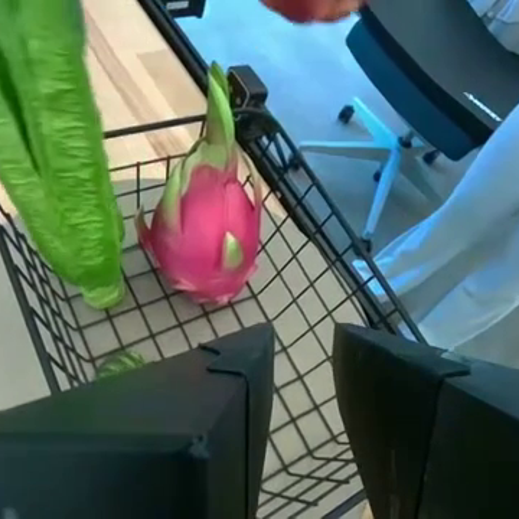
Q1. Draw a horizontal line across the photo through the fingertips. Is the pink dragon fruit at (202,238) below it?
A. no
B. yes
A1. A.

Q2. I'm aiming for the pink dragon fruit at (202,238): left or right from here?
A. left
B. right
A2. A.

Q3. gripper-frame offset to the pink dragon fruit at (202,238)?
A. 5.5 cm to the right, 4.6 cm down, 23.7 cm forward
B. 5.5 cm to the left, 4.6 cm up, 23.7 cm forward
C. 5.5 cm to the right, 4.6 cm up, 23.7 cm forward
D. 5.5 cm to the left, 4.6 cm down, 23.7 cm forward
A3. D.

